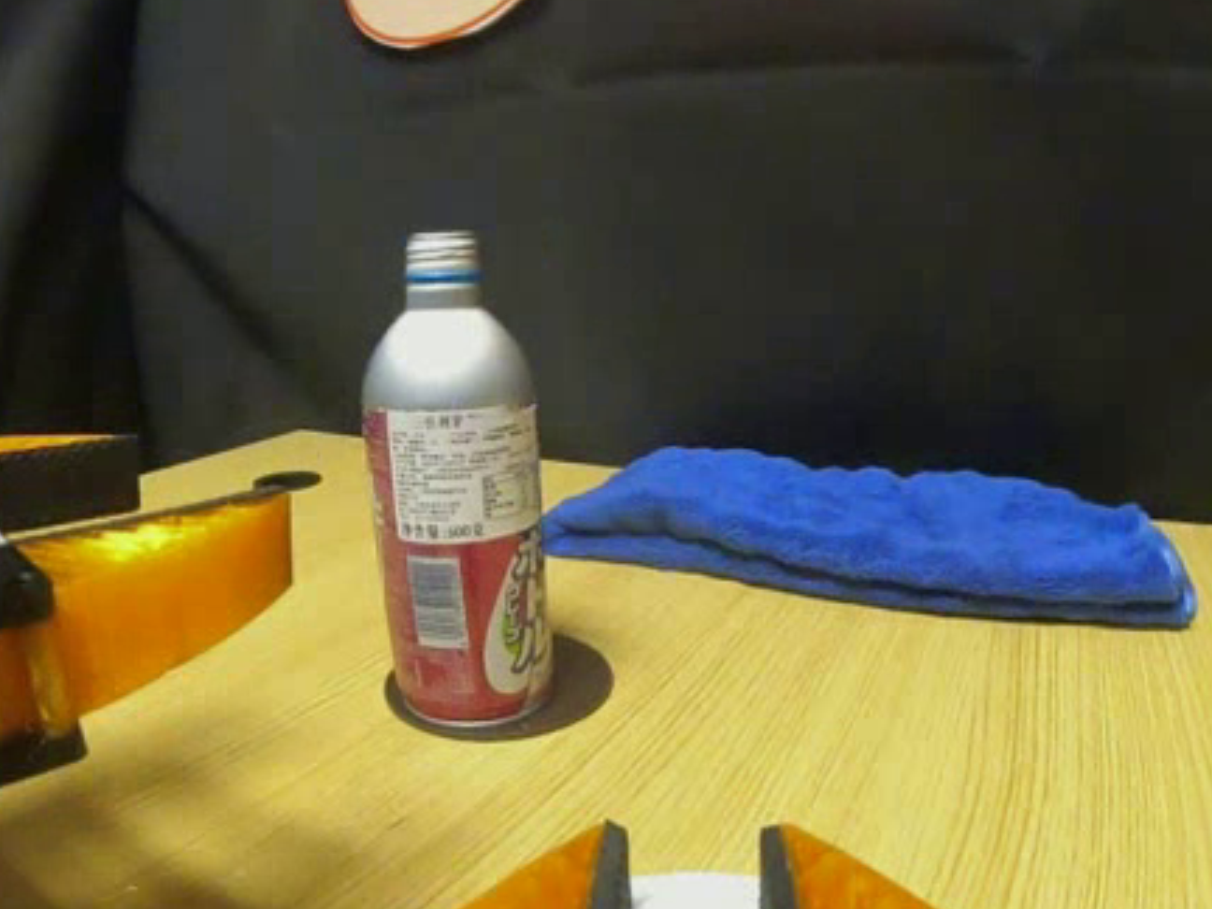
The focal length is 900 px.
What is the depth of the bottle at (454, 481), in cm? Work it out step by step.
Actual size: about 6.1 cm
Endpoints: (372, 488), (540, 474)
Apparent size = sqrt((540 - 372)^2 + (488 - 474)^2) = 169 px
Distance = focal length * actual size / apparent size = 900 * 6.1 / 169 = 32.5 cm
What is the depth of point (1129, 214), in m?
0.471
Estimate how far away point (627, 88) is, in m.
0.591
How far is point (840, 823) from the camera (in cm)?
27.3
